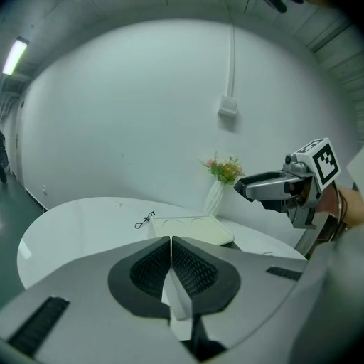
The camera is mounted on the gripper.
(1) Along the viewing direction, how far away is the spot at pixel <210, 99> in mm?
Solution: About 473 millimetres.
(2) How far apart, point to point, are the spot at pixel <176, 264> and the spot at pixel <231, 148> in mm?
Solution: About 563 millimetres.
(3) Depth to the spot at pixel <140, 153>, please. Give it in mm.
Solution: About 550 millimetres.
(4) Estimate the camera's range to the spot at pixel <188, 223>. Give it in mm.
Solution: About 352 millimetres.
